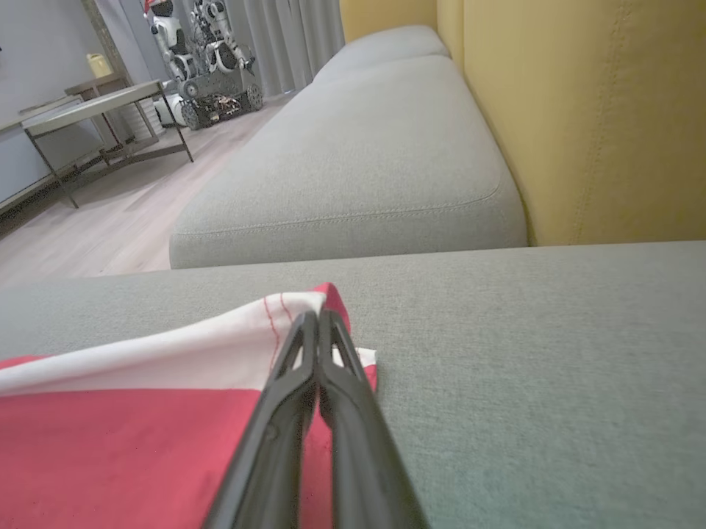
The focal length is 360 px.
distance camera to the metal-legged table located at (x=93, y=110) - 177.2 cm
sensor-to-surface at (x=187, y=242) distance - 57.3 cm
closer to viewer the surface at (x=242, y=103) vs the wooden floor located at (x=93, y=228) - the wooden floor located at (x=93, y=228)
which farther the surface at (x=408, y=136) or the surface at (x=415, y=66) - the surface at (x=415, y=66)
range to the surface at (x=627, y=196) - 39.8 cm
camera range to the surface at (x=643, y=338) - 22.0 cm
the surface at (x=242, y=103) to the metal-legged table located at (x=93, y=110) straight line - 149.5 cm
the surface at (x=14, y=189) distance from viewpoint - 189.3 cm
